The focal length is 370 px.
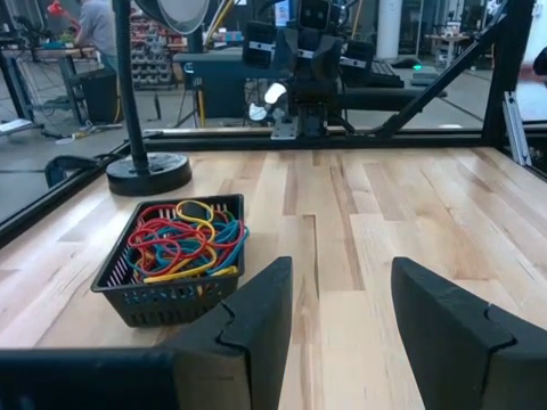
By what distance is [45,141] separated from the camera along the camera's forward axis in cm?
282.0

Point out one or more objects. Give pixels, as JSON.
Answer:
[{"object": "rubber bands", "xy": [185, 242]}]

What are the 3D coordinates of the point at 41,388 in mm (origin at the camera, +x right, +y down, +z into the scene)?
(-22, 17, 37)

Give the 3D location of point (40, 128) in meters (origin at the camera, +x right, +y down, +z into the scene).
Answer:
(-1.762, -0.584, 2.980)

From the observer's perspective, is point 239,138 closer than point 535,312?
No

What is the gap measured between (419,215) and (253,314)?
32.5cm

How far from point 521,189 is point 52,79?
3.958m

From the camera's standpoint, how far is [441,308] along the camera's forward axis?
2.79 inches

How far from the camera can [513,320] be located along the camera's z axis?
0.208 feet

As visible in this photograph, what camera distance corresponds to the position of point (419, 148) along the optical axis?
50.7 cm

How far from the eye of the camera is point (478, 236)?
1.057ft

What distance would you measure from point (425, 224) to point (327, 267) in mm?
114

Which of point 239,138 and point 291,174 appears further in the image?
point 239,138

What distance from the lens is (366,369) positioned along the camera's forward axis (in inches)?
8.70

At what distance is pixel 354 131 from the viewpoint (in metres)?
0.548

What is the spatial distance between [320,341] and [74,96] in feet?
11.249

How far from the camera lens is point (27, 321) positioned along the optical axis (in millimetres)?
278

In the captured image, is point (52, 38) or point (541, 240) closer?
point (541, 240)
